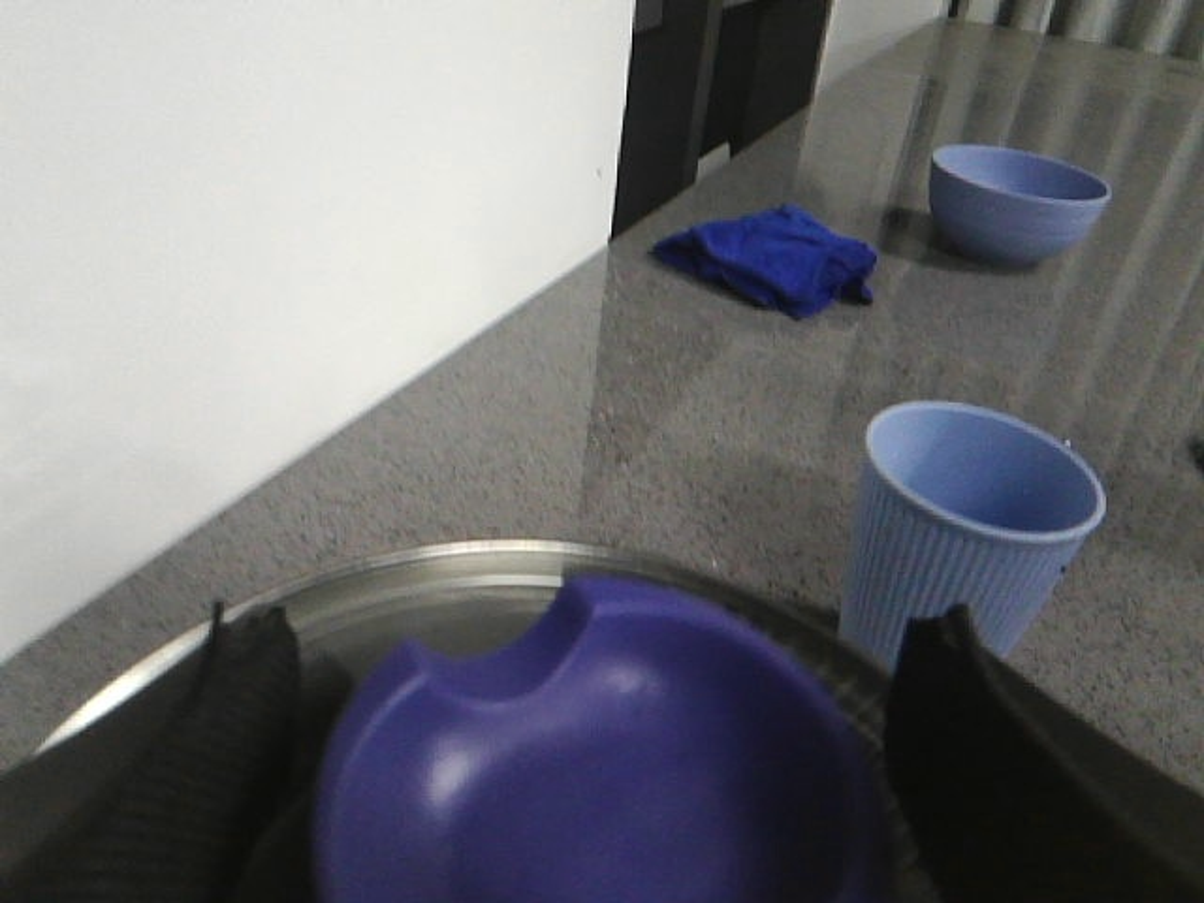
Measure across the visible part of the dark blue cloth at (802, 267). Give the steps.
True size ~ 13.6 cm
Edges: (708, 224), (869, 297)
Size in pixels = sqrt((869 - 708)**2 + (297 - 224)**2) = 177 px
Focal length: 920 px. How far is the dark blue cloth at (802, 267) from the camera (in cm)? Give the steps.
Depth = focal length * true size / size in pixels = 920 * 13.6 / 177 = 70.7 cm
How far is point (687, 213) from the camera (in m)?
0.844
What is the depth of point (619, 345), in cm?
61.5
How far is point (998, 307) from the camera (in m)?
0.736
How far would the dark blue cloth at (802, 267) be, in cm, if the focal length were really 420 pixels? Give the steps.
Depth = focal length * true size / size in pixels = 420 * 13.6 / 177 = 32.3 cm
